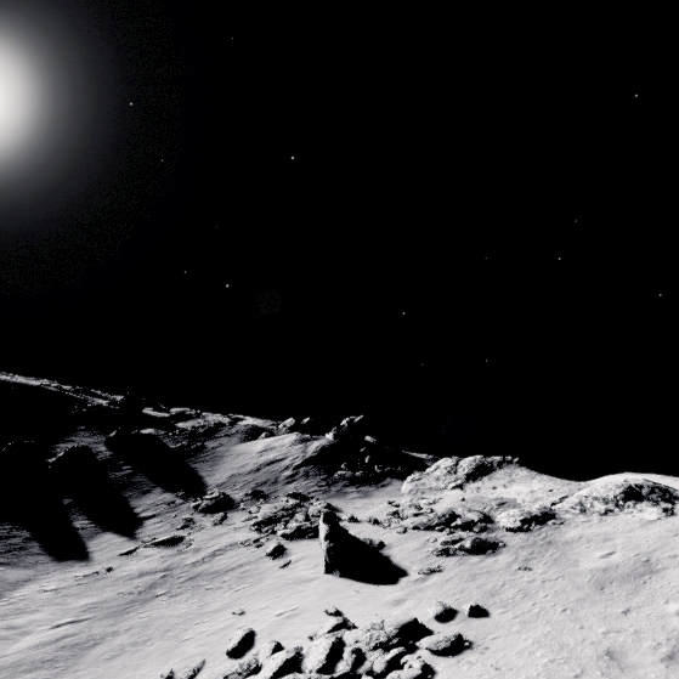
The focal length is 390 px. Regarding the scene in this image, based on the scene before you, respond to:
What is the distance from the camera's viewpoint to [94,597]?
18243mm

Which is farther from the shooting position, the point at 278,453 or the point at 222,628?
the point at 278,453

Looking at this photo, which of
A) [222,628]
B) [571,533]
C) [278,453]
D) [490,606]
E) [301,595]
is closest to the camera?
[490,606]

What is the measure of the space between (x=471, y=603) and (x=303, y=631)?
226 inches

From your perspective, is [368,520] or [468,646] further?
[368,520]

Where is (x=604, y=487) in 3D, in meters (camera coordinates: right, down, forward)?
(14.21, 8.17, 20.00)

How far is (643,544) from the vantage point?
14282mm

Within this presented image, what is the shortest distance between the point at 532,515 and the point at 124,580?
21.2 metres

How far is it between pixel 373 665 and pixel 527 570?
7290 millimetres

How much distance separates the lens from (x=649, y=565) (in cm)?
1255

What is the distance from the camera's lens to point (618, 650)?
848 cm

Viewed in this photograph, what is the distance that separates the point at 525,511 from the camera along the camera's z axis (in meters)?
19.4

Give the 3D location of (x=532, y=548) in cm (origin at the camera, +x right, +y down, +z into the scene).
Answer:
(816, 899, 1568)

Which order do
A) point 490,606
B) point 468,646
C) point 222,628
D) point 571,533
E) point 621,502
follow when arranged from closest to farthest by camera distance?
point 468,646
point 490,606
point 222,628
point 571,533
point 621,502

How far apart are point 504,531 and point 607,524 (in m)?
4.58

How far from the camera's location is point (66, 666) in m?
12.8

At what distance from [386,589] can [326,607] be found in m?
2.41

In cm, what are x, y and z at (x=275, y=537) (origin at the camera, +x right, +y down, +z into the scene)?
(-380, 1205, 2260)

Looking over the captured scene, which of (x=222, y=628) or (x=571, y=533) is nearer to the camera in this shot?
(x=222, y=628)

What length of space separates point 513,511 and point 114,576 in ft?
69.9

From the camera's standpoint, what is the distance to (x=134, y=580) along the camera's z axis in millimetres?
19523

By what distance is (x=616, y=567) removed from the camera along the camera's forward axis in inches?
505

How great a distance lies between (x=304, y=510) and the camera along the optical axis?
2564 cm
